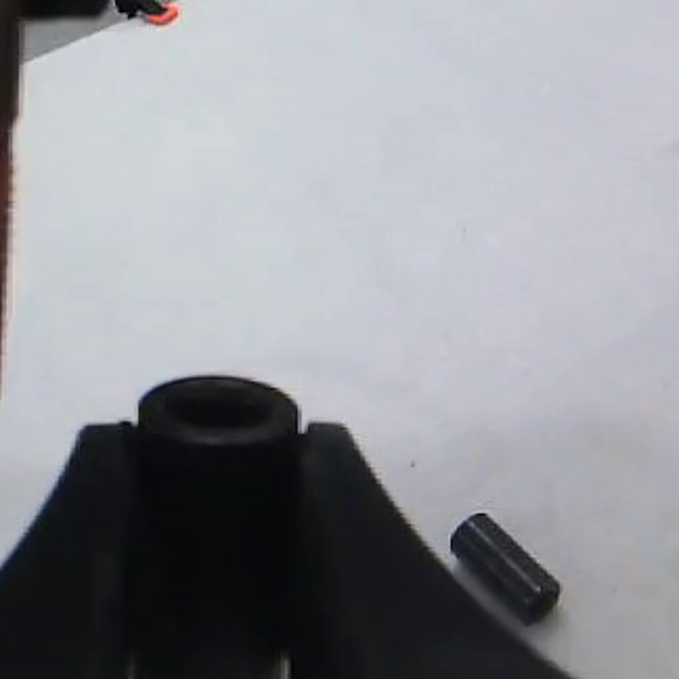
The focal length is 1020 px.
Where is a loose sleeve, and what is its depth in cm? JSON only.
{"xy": [506, 564], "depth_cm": 33.5}
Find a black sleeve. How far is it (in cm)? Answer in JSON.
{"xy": [212, 545], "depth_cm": 10.4}
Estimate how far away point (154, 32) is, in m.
0.668
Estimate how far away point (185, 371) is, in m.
0.448
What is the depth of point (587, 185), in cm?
47.3
